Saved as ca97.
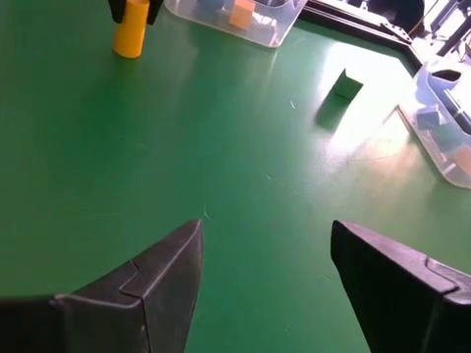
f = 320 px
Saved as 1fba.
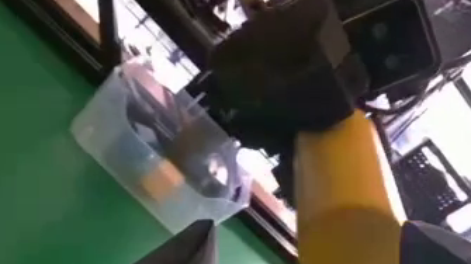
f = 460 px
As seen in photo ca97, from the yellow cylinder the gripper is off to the right.
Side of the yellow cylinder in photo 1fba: right.
